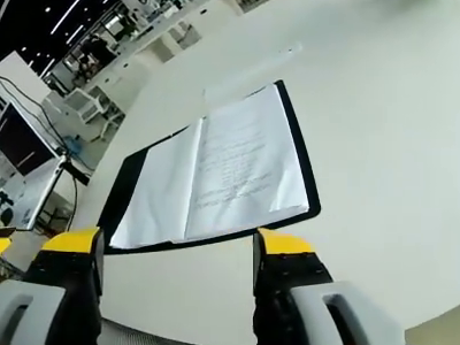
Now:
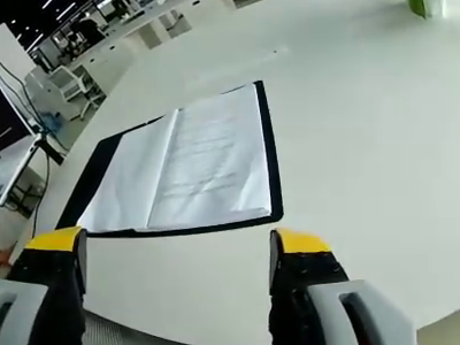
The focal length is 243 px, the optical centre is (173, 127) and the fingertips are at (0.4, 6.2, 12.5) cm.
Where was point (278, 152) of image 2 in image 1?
[308, 148]
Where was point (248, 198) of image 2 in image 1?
[284, 197]
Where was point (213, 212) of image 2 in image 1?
[251, 215]
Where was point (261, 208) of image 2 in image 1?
[299, 205]
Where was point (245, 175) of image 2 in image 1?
[279, 174]
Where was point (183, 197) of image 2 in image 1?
[219, 203]
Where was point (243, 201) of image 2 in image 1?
[280, 201]
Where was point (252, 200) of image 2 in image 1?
[289, 199]
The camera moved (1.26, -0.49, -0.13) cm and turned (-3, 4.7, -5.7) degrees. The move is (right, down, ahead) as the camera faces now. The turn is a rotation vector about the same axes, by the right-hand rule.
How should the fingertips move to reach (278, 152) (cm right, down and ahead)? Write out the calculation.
Match in image 1: (308, 148)
Lens distortion: too large to triangulate
Depth: about 32.7 cm
Right of the camera: about 15.3 cm
Down from the camera: about 3.5 cm
From the fingertips = (right, down, depth) - fingertips = (15.3, 3.5, 32.7) - (0.4, 6.2, 12.5) = (14.9, -2.7, 20.2) cm
If I closed now, would that point be between the fingertips? no
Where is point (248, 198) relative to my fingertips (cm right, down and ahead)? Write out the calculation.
Match in image 1: (284, 197)
Lens distortion: too large to triangulate
Depth: about 28.5 cm
Right of the camera: about 9.4 cm
Down from the camera: about 8.9 cm
From the fingertips = (right, down, depth) - fingertips = (9.4, 8.9, 28.5) - (0.4, 6.2, 12.5) = (9.0, 2.7, 16.0) cm
If I closed now, would that point be between the fingertips? no
